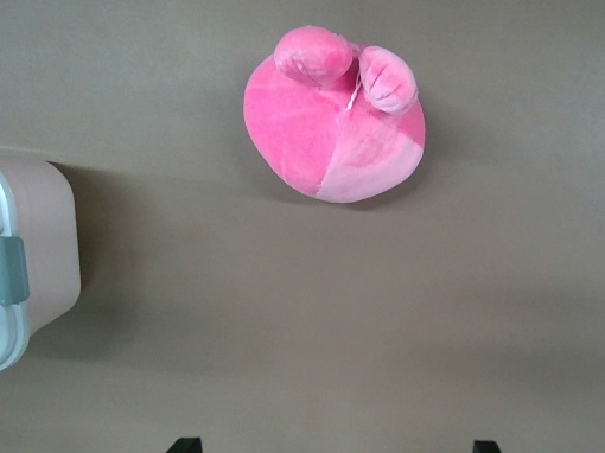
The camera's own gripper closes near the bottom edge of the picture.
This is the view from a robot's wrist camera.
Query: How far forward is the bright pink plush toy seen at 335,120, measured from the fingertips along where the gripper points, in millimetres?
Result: 248
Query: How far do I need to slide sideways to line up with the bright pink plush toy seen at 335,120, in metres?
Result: 0.019 left
